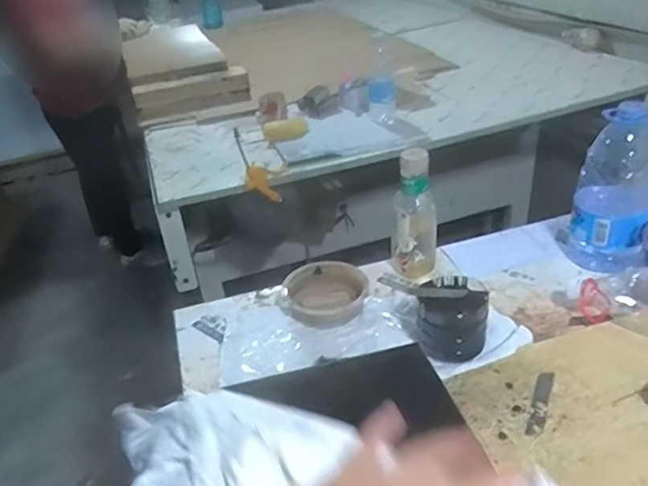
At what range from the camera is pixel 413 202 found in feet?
2.75

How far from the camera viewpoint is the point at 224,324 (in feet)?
2.73

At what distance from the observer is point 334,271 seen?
87.9cm

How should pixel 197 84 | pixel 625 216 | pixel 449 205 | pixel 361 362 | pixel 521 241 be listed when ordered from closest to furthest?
pixel 361 362, pixel 625 216, pixel 521 241, pixel 197 84, pixel 449 205

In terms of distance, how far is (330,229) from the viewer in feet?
5.78

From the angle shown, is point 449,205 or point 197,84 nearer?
point 197,84

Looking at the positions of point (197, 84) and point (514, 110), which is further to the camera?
point (197, 84)

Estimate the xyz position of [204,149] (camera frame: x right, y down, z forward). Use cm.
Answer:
(-31.3, -24.7, 144.0)

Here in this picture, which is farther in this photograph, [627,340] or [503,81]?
[503,81]

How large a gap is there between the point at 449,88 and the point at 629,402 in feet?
3.82

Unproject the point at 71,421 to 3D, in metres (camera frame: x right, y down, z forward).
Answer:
(-0.949, 0.671, 2.033)

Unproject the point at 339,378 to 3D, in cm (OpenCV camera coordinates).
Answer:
(1.3, 12.1, 49.5)

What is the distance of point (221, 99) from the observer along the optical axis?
1.63 metres

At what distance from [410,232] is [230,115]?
2.735 ft

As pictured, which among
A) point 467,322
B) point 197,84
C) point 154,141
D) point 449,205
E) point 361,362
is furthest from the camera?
point 449,205

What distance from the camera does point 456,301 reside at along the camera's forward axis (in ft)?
2.39

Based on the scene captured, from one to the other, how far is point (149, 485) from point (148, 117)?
1.36 meters

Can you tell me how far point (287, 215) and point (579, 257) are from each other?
883 millimetres

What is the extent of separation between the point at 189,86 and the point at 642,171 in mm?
1206

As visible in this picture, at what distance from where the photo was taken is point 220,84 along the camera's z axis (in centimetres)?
161.3

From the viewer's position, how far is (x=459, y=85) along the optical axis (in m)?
1.64

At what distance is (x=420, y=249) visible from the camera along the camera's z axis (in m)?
0.88

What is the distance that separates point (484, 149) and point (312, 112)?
0.70 meters
